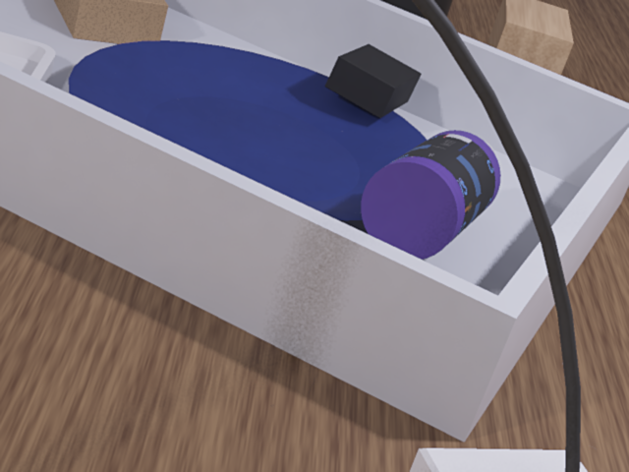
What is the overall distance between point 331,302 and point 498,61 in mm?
390

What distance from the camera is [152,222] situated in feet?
2.131

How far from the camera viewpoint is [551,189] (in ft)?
3.060

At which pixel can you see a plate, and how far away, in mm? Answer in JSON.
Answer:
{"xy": [249, 117], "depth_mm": 880}

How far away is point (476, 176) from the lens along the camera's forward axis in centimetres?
72.0

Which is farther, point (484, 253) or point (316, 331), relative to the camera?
point (484, 253)

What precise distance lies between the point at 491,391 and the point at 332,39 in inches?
17.37

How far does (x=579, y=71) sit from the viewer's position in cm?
123.8

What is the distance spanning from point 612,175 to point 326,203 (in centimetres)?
18.3

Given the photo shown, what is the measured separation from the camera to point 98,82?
2.714ft

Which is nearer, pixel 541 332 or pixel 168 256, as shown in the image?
pixel 168 256

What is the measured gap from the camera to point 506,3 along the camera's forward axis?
1.030 meters

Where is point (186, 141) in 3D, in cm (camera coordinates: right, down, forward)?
(-8.5, -6.3, 81.6)

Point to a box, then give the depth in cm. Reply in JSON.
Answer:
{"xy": [372, 80], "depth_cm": 88.8}

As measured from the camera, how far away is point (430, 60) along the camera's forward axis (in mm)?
968

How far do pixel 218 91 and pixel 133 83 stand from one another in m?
0.071

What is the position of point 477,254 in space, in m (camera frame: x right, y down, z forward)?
(0.105, 0.012, 0.799)

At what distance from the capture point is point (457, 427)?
2.012ft

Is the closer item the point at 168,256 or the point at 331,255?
the point at 331,255
